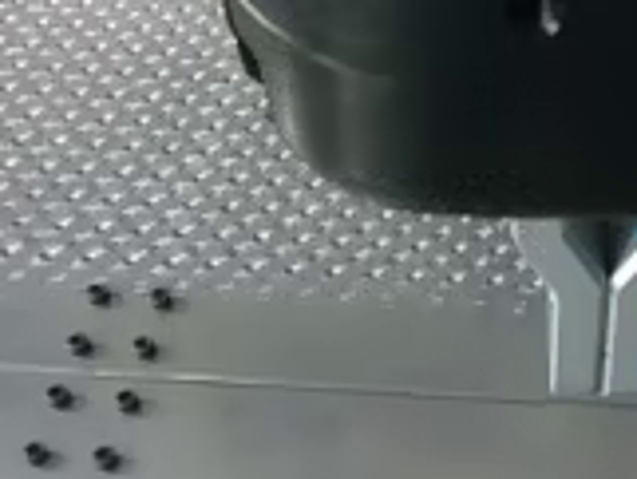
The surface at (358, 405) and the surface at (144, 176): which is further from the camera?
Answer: Between the surface at (358, 405) and the surface at (144, 176), the more distant from the lens is the surface at (144, 176).
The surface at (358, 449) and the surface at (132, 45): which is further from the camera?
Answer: Between the surface at (358, 449) and the surface at (132, 45), the more distant from the lens is the surface at (132, 45).
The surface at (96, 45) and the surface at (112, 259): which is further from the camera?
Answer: Between the surface at (96, 45) and the surface at (112, 259), the more distant from the lens is the surface at (96, 45).
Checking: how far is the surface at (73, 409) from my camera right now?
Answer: The distance between the lens and the surface at (73, 409) is 55.3 cm.
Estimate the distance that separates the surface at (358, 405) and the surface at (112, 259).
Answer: A straight line from the surface at (358, 405) to the surface at (112, 259) would be 15.3 cm long.
